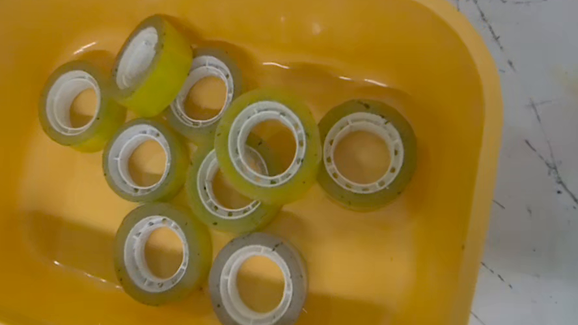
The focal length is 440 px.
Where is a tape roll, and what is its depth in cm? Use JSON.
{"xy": [74, 79], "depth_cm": 25.3}
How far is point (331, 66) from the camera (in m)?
0.226
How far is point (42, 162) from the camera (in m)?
0.268
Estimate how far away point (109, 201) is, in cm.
25.4
